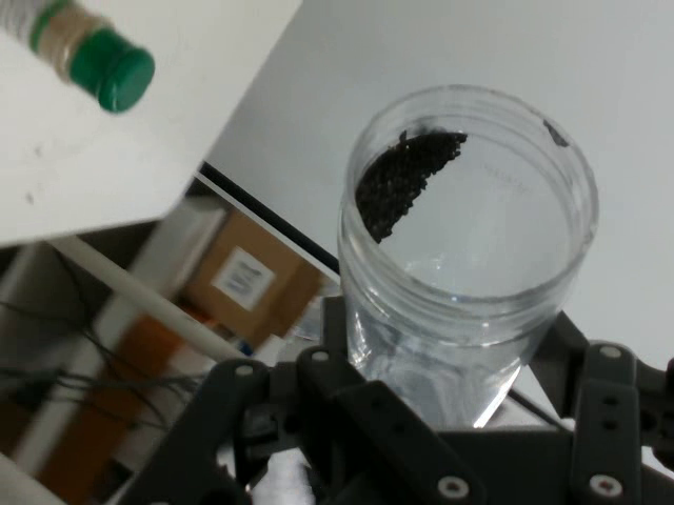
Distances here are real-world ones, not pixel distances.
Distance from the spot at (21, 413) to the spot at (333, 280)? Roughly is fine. 87 centimeters
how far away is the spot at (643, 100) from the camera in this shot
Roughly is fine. 89 centimeters
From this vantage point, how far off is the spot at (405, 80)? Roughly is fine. 98 centimeters
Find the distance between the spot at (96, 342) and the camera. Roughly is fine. 120 centimeters
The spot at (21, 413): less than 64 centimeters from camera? No
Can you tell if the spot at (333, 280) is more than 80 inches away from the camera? No
